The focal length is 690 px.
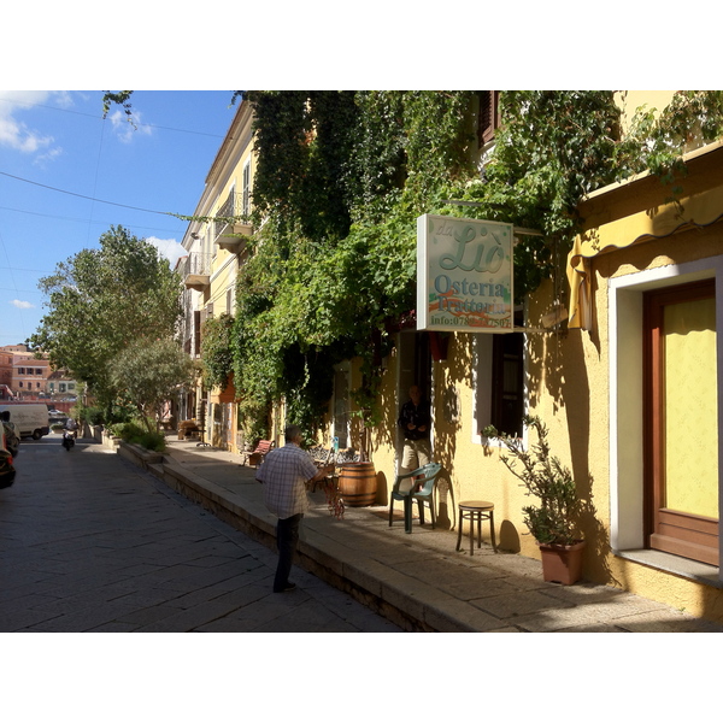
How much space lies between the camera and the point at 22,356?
65.2 metres

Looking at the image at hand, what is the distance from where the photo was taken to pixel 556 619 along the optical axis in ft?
16.3

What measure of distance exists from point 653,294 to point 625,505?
71.0 inches

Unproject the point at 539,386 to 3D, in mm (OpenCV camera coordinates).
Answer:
(1790, 249, 6930)

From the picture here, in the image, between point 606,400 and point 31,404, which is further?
point 31,404

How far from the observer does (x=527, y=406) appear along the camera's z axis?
23.6ft

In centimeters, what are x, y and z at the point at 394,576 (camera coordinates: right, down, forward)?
(29, 191, 610)

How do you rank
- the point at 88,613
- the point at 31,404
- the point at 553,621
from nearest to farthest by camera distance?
the point at 553,621, the point at 88,613, the point at 31,404

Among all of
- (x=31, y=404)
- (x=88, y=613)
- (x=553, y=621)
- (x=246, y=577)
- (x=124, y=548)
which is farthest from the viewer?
(x=31, y=404)

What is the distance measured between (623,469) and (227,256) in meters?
20.9

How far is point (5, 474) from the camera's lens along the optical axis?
1299 cm

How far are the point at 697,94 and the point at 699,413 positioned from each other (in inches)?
96.5

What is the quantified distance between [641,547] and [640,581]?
40cm

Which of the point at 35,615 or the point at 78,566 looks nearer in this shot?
the point at 35,615

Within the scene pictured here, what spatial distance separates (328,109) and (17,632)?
9.03 metres

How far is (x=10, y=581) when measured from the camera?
22.8 feet

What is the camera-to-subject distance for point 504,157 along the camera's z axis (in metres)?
7.04

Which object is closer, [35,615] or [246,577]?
[35,615]

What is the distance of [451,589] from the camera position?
5699 millimetres

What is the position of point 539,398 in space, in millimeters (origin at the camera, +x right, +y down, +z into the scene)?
(1792, 370, 6938)

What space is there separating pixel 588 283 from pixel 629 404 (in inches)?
44.6

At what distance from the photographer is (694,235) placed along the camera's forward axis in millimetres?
5125

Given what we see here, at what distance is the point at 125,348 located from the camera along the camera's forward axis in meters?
26.0
